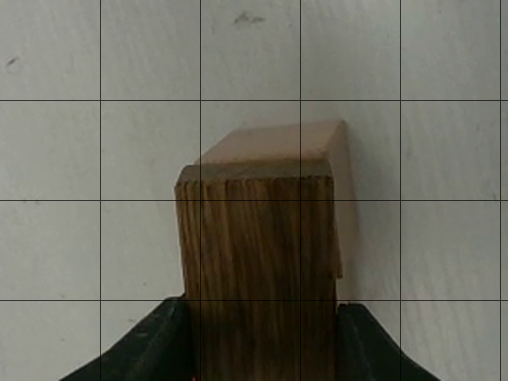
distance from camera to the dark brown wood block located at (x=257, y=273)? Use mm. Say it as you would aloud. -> One hundred thirty-two millimetres
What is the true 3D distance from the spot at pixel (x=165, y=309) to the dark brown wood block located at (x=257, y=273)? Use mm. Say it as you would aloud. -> Twenty millimetres
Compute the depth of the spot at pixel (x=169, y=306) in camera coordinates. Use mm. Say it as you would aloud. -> One hundred thirty-six millimetres
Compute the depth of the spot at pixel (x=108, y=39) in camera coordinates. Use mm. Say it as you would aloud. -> One hundred seventy-five millimetres
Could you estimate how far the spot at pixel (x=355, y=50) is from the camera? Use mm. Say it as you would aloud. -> One hundred fifty-nine millimetres
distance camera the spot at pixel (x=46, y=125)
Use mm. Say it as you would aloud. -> One hundred eighty-seven millimetres
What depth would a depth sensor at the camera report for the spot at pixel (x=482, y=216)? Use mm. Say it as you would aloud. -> One hundred sixty-five millimetres
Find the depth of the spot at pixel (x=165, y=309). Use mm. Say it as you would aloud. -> One hundred thirty-five millimetres
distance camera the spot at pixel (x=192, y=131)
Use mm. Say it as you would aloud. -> One hundred seventy-seven millimetres
